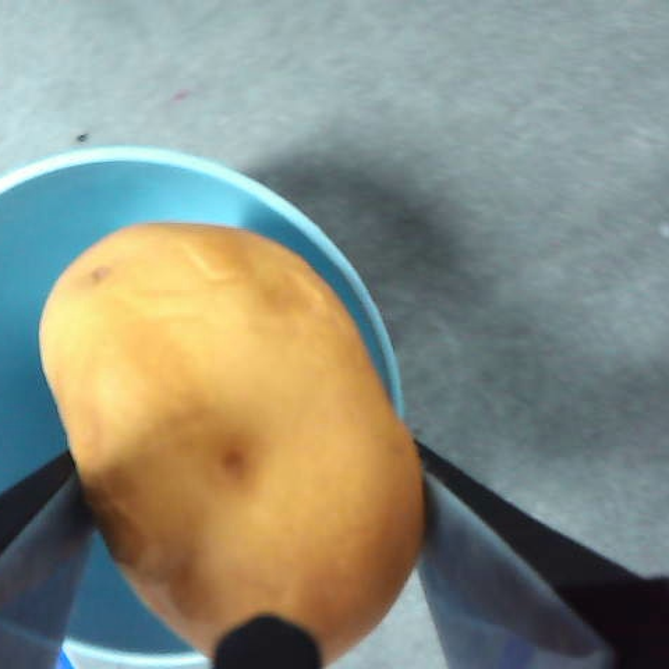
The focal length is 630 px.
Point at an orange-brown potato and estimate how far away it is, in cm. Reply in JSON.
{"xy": [250, 470], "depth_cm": 9.0}
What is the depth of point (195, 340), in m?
0.094
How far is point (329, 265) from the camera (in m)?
0.144
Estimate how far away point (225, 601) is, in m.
0.086
